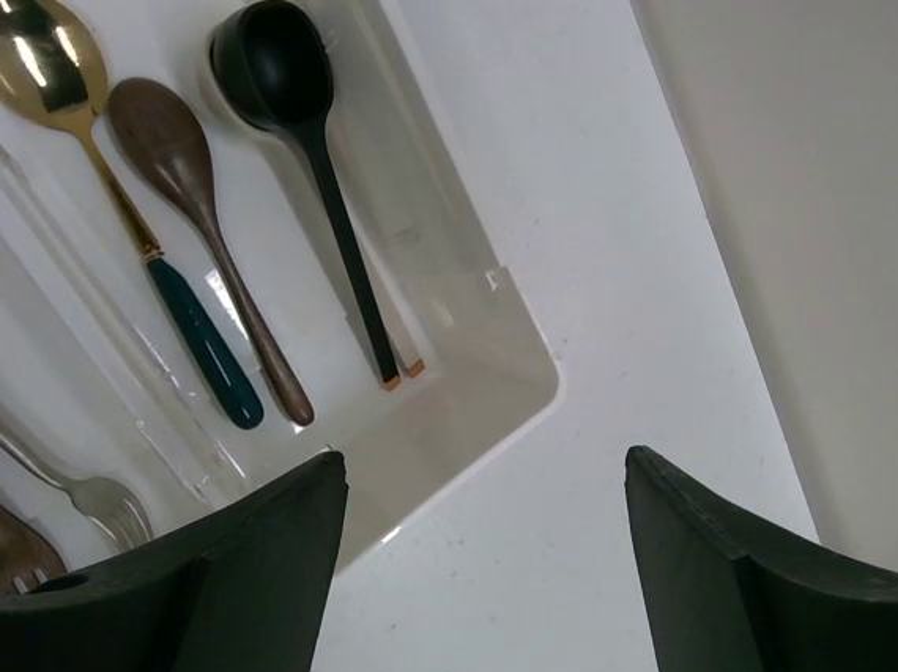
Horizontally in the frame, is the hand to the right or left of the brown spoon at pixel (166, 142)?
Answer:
right
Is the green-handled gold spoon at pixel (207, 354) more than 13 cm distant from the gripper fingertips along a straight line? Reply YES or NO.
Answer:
YES
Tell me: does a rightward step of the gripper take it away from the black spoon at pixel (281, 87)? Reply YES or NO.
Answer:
YES
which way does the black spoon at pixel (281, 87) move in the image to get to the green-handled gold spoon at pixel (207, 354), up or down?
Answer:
down
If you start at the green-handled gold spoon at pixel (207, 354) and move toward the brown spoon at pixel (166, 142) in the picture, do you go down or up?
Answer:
up
